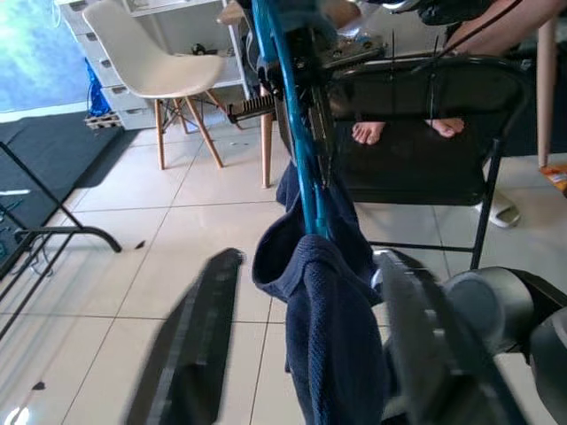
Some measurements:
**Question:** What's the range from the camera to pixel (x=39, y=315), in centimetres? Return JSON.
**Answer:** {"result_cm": 129.5}

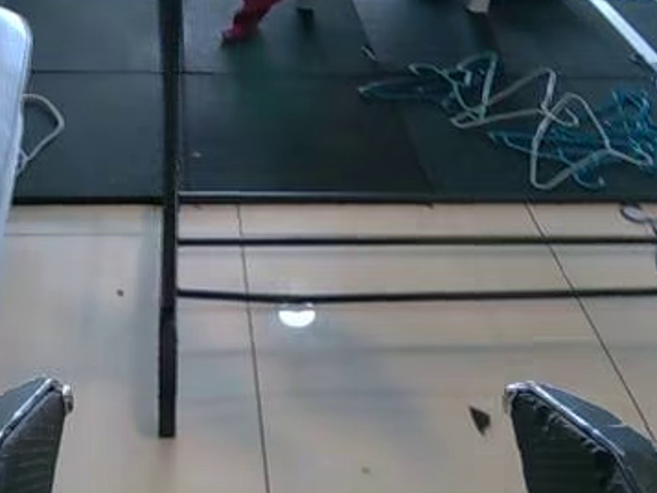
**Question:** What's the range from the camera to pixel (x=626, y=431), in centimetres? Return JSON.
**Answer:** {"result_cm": 9.3}

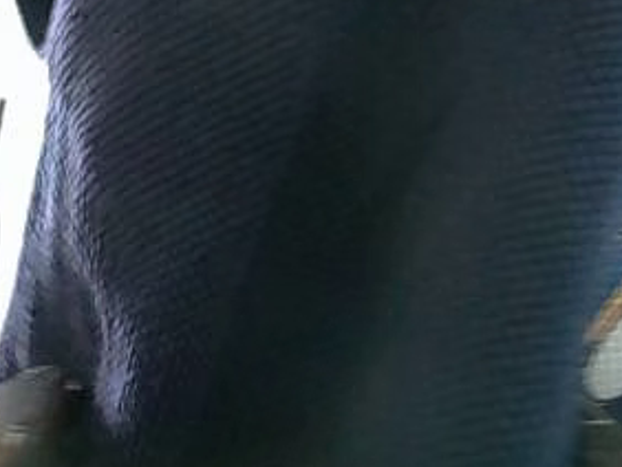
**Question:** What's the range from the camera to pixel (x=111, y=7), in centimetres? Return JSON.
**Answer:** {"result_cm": 8.4}

